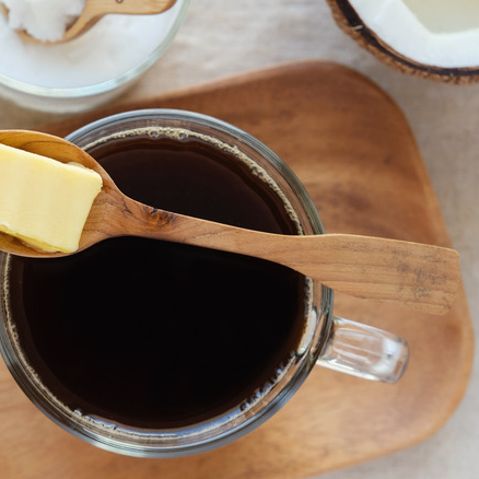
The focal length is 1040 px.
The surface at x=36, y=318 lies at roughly 12 in from the camera.
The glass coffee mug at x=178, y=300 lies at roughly 12 in from the camera.
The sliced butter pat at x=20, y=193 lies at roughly 10 in from the camera.
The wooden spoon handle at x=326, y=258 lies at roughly 10 in from the camera.
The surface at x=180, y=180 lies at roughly 12 in from the camera.
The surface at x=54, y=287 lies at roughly 12 in from the camera.
